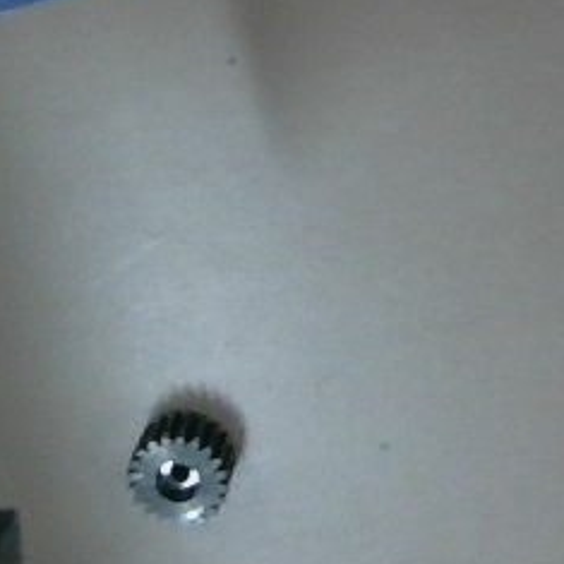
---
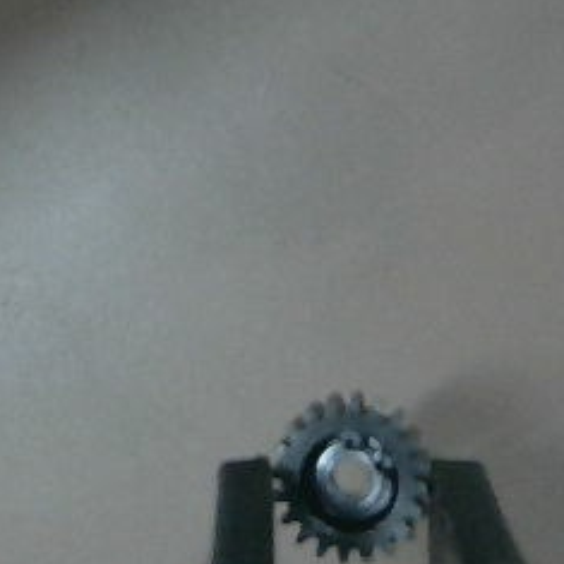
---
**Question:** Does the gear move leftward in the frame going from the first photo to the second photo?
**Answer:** No.

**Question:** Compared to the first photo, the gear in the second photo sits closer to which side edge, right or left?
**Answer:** Right.

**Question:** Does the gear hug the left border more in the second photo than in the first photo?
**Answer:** No.

